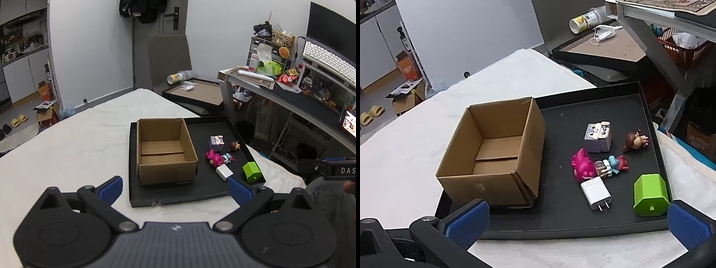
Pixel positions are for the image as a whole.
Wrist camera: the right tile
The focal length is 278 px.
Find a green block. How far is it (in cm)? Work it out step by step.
Pixel: (649, 195)
Endpoints: (633, 195), (667, 194)
Size in pixels = sqrt((667 - 633)^2 + (195 - 194)^2) = 34 px
Actual size ≈ 5.1 cm
Depth = focal length * actual size / size in pixels = 278 * 5.1 / 34 = 41.7 cm
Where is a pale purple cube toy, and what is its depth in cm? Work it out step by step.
Pixel: (598, 137)
Endpoints: (596, 123), (599, 153)
Size in pixels = sqrt((599 - 596)^2 + (153 - 123)^2) = 30 px
Actual size ≈ 5.6 cm
Depth = focal length * actual size / size in pixels = 278 * 5.6 / 30 = 51.9 cm
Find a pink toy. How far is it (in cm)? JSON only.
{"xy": [581, 164], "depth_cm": 46.5}
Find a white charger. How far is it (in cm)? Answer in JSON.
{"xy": [595, 191], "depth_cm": 44.0}
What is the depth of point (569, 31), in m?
1.063
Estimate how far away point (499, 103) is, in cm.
53.5
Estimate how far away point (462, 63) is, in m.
1.720
